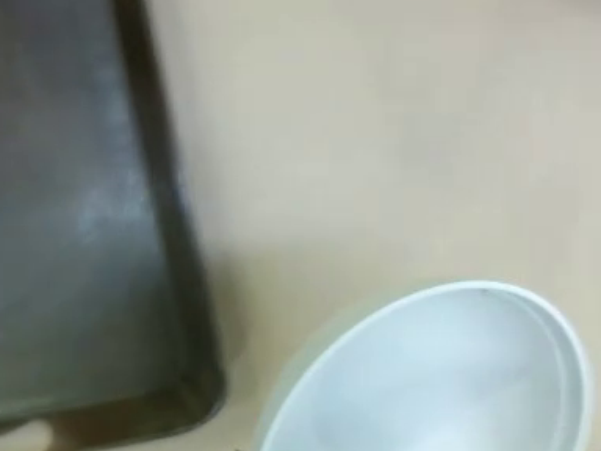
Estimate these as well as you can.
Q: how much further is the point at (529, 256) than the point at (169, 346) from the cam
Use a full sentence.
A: Seen from the camera, the point at (529, 256) lies further off than the point at (169, 346) by about 3.1 inches.
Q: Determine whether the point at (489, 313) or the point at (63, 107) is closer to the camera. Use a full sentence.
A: Looking at the point at (489, 313) and the point at (63, 107), the camera sits closer to the point at (489, 313).
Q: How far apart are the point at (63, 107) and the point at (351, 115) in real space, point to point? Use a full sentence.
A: The 3D distance between the point at (63, 107) and the point at (351, 115) comes to 6.3 inches.
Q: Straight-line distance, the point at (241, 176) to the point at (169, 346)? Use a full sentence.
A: Between the point at (241, 176) and the point at (169, 346), the distance is 4.0 inches.
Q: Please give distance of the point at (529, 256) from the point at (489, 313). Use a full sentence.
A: The direct distance between the point at (529, 256) and the point at (489, 313) works out to 9.5 inches.
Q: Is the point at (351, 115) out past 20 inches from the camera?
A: No.
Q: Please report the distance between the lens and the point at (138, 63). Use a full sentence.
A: Along the camera's viewing axis, the point at (138, 63) is 10.6 inches out.
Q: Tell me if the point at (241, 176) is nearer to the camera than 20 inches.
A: Yes.
